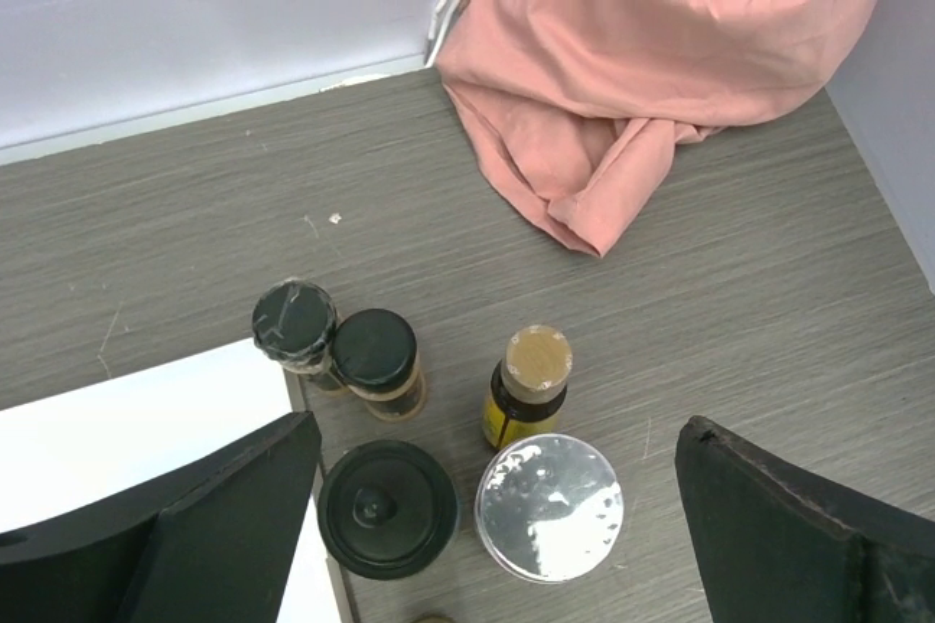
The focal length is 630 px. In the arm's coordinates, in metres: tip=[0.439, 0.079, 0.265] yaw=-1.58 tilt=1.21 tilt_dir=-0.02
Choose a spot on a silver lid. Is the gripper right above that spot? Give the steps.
Silver lid: at (550, 508)
Going straight down, the gripper lands at: (486, 484)
Error right in the picture ≈ 0.025 m
Error up in the picture ≈ -0.009 m
Picture right, in the arm's axes = (cos(yaw), sin(yaw)) = (cos(-1.58), sin(-1.58)) = (-0.009, -1.000)
Picture up, in the arm's axes = (-sin(yaw), cos(yaw)) = (1.000, -0.009)
Move = error right · picture right + error up · picture up = 0.025 · (-0.009, -1.000) + (-0.009) · (1.000, -0.009) = (-0.009, -0.025) m
New position = tip + move = (0.439, 0.079) + (-0.009, -0.025) = (0.430, 0.054) m
Distance to move = √((-0.009)² + (-0.025)²) = 0.027 m
Lined up (within 0.02 m)? 0.027 ≥ 0.02, so no
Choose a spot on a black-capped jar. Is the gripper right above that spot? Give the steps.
Black-capped jar: at (377, 359)
Going straight down, the gripper lands at: (486, 484)
Error right in the picture ≈ -0.053 m
Error up in the picture ≈ 0.065 m
Picture right, in the arm's axes = (cos(yaw), sin(yaw)) = (cos(-1.58), sin(-1.58)) = (-0.009, -1.000)
Picture up, in the arm's axes = (-sin(yaw), cos(yaw)) = (1.000, -0.009)
Move = error right · picture right + error up · picture up = -0.053 · (-0.009, -1.000) + 0.065 · (1.000, -0.009) = (0.065, 0.052) m
New position = tip + move = (0.439, 0.079) + (0.065, 0.052) = (0.504, 0.131) m
Distance to move = √(0.065² + 0.052²) = 0.083 m
Lined up (within 0.02 m)? 0.083 ≥ 0.02, so no
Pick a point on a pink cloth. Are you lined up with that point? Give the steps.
Pink cloth: at (589, 82)
Going straight down, the gripper lands at: (486, 484)
Error right in the picture ≈ 0.064 m
Error up in the picture ≈ 0.264 m
Picture right, in the arm's axes = (cos(yaw), sin(yaw)) = (cos(-1.58), sin(-1.58)) = (-0.009, -1.000)
Picture up, in the arm's axes = (-sin(yaw), cos(yaw)) = (1.000, -0.009)
Move = error right · picture right + error up · picture up = 0.064 · (-0.009, -1.000) + 0.264 · (1.000, -0.009) = (0.263, -0.066) m
New position = tip + move = (0.439, 0.079) + (0.263, -0.066) = (0.702, 0.013) m
Distance to move = √(0.263² + (-0.066)²) = 0.271 m
Lined up (within 0.02 m)? 0.271 ≥ 0.02, so no
